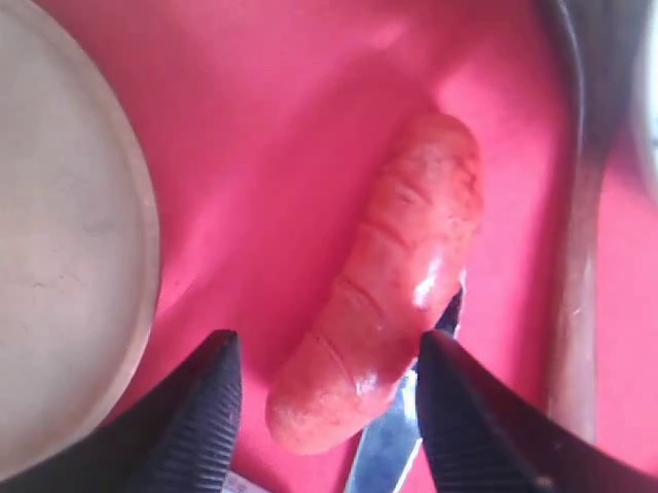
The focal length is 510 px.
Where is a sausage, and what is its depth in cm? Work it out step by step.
Pixel: (392, 288)
Edge pixels: (305, 454), (470, 131)
Apparent size = sqrt((470 - 305)**2 + (454 - 131)**2) = 363 px
Physical size ~ 9.1 cm
Distance from the camera = focal length * physical size / apparent size = 510 * 9.1 / 363 = 12.8 cm
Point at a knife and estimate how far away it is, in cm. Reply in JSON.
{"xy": [384, 458], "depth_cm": 14.9}
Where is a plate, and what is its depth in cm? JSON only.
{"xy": [62, 257], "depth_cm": 14.4}
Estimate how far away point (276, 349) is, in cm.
14.9
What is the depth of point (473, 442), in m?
0.083
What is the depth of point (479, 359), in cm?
14.5
